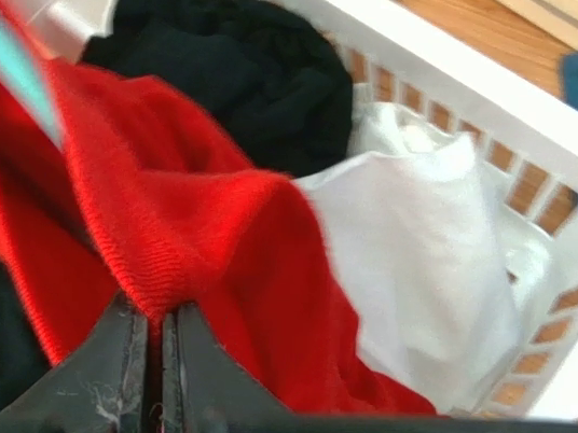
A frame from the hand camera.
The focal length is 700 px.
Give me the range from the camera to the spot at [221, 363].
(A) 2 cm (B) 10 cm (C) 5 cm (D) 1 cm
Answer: (B) 10 cm
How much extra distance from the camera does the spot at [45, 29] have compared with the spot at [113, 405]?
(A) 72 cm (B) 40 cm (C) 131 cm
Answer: (B) 40 cm
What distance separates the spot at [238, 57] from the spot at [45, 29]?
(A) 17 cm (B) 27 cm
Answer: (A) 17 cm
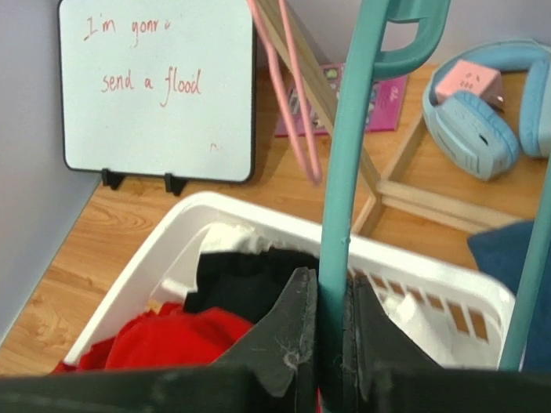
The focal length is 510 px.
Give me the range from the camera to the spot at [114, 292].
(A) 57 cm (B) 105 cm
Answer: (A) 57 cm
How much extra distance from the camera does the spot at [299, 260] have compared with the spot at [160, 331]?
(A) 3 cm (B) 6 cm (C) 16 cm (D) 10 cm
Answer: (D) 10 cm
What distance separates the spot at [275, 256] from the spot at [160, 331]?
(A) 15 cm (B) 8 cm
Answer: (A) 15 cm
